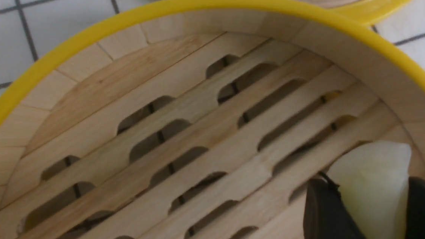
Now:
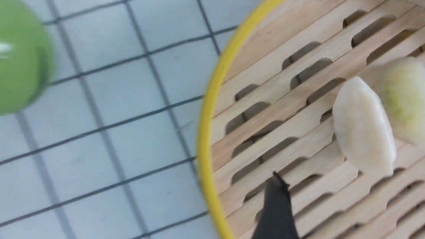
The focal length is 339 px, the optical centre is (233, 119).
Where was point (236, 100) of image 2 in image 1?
[42, 181]
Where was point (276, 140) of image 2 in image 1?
[104, 238]
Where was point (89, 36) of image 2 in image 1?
out of view
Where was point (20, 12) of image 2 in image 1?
out of view
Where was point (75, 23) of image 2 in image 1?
out of view
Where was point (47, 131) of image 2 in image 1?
out of view
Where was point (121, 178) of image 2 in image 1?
out of view
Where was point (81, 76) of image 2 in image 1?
out of view
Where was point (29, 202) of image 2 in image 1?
out of view
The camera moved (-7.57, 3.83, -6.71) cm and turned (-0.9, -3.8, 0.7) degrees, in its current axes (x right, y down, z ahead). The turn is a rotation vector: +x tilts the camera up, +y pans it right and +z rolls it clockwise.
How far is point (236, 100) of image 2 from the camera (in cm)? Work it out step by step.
Same point in image 1: (42, 181)
Lens distortion: small
Corrected for the turn = (42, 181) rotated by (0.9, 3.8, -0.7) degrees = (72, 176)
Shift in x = 72 - 236 = -164 px
Pixels from centre = 72 - 233 = -161 px
Depth = (focal length × move right - pixels from centre × move ahead) / shift = (339 × (-7.57) - (-161) × (-6.71)) / (-164) = (-2566.23 - 1080.31) / (-164) = -3646.54 / (-164) = 22.2 cm
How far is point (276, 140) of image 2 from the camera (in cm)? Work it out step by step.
Same point in image 1: (104, 238)
Lens distortion: small
Corrected for the turn = (104, 238) rotated by (0.9, 3.8, -0.7) degrees = (131, 231)
Shift in x = 131 - 276 = -145 px
Pixels from centre = 131 - 233 = -102 px
Depth = (focal length × move right - pixels from centre × move ahead) / shift = (339 × (-7.57) - (-102) × (-6.71)) / (-145) = (-2566.23 - 684.42) / (-145) = -3250.65 / (-145) = 22.4 cm
